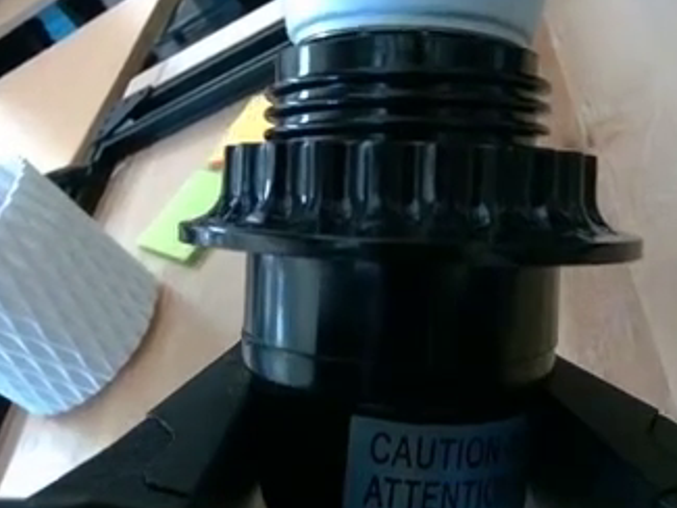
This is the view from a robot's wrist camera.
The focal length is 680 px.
Input: Would you say the socket @ (411, 315) lies more than 4 cm from where the camera is? True or false?
Output: true
Input: Kindly provide the distance between the point at (119, 138) and the socket @ (411, 315).
Output: roughly 62.1 cm
Input: Guess how far the point at (382, 38) is from the lens.
Output: roughly 7.6 cm
Input: Is distance camera to the point at (513, 36) smaller than 20 cm? True or false?
Output: true
Input: Report the depth value at the point at (84, 200).
Output: roughly 61.0 cm
Input: How far away does the point at (278, 146) sit from the point where this was shot?
Output: roughly 7.7 cm
